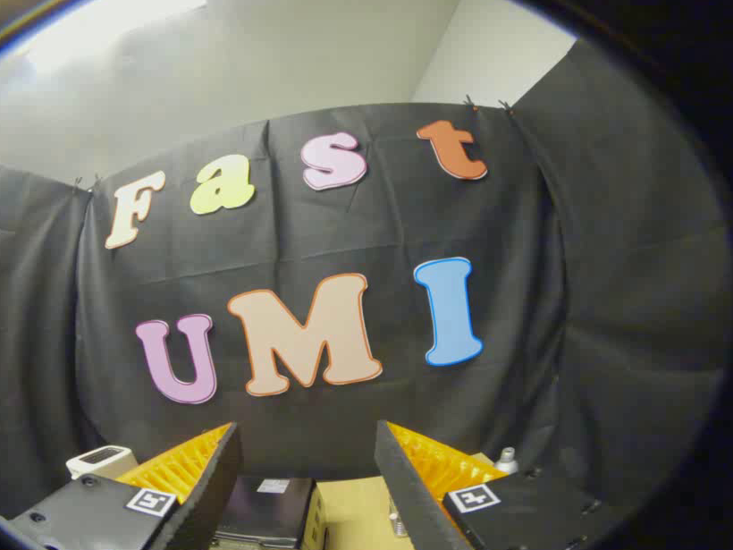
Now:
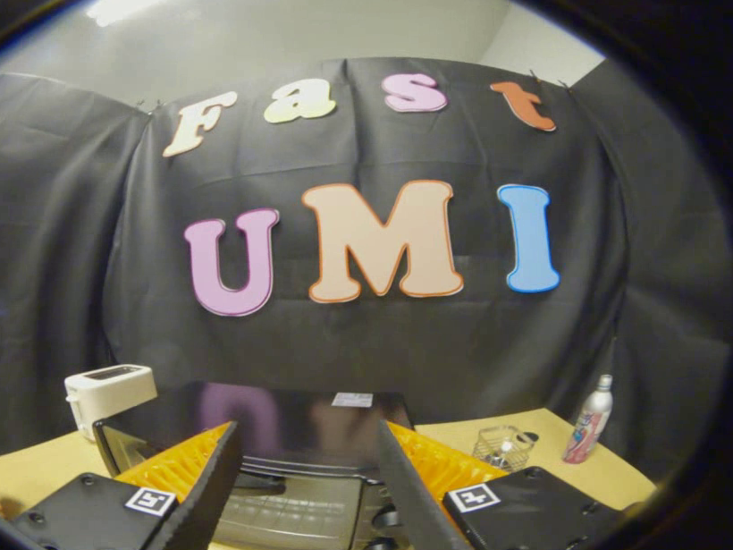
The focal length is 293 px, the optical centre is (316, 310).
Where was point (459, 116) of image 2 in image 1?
[378, 185]
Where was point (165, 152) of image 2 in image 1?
[107, 243]
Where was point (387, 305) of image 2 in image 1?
[315, 392]
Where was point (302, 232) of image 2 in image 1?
[234, 333]
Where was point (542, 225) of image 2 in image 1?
[462, 297]
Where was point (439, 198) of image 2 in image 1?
[354, 293]
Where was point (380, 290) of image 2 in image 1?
[306, 382]
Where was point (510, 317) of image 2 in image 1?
[433, 387]
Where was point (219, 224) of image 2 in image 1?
[163, 325]
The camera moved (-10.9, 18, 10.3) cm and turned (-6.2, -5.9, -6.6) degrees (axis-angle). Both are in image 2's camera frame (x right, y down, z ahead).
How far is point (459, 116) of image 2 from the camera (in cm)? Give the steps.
Same point in image 1: (378, 185)
Lens distortion: too large to triangulate
Depth by eye: about 57.8 cm
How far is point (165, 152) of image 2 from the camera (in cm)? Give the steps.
Same point in image 1: (107, 243)
Lens distortion: too large to triangulate
Depth by eye: about 81.5 cm
